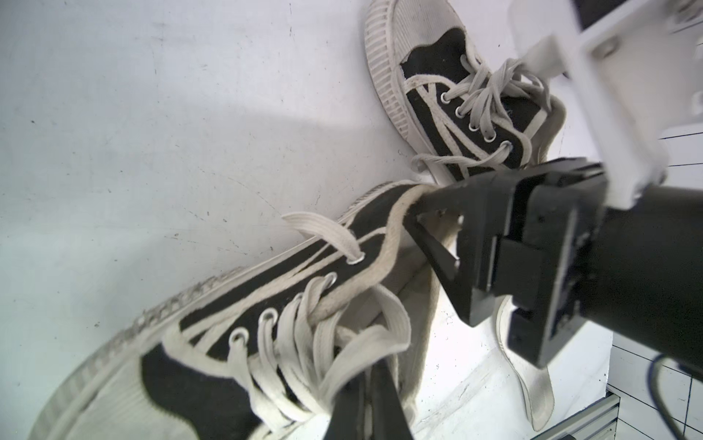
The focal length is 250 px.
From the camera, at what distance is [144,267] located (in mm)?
146

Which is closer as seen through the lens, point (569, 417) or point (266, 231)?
point (266, 231)

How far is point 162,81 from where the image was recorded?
0.143m

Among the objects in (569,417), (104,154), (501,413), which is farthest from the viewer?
(569,417)

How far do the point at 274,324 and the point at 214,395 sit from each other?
0.122 ft

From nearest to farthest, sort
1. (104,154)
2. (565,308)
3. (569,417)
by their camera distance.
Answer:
(565,308)
(104,154)
(569,417)

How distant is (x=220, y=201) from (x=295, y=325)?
10.7 cm

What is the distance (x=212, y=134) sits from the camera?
155 mm

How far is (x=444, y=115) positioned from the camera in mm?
181

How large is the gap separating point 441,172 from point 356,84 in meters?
0.095

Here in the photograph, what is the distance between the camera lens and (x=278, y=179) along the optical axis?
17.6cm

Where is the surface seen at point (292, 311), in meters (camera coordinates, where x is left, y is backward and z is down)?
(0.026, -0.096, 0.034)

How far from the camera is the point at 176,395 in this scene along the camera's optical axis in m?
0.099

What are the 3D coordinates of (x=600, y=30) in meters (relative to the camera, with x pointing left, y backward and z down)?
(-0.071, -0.073, -0.052)

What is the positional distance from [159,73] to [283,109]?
7.0cm

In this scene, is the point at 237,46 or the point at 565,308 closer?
the point at 565,308

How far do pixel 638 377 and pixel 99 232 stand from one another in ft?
2.618

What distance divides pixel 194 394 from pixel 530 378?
41.3 cm

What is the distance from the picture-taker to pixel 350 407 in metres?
0.064

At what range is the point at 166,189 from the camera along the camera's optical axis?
0.148 m

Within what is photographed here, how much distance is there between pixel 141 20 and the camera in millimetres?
136

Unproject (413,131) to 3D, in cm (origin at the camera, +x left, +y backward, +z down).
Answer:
(-4.3, -19.7, -6.6)

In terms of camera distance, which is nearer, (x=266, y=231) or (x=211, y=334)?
(x=211, y=334)
